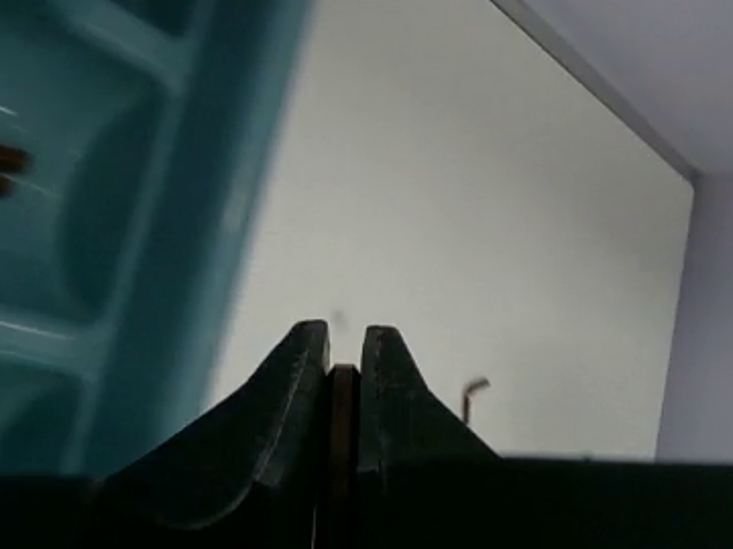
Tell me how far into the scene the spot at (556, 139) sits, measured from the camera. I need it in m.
Roughly 0.693 metres.
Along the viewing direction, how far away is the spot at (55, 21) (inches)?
I'd say 10.9 inches.
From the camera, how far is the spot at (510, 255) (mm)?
646 millimetres, roughly.
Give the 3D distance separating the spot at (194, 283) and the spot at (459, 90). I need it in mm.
They're about 335 millimetres apart.
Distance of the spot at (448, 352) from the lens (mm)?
588 millimetres or so.
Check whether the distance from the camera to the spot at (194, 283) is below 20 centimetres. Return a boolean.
False
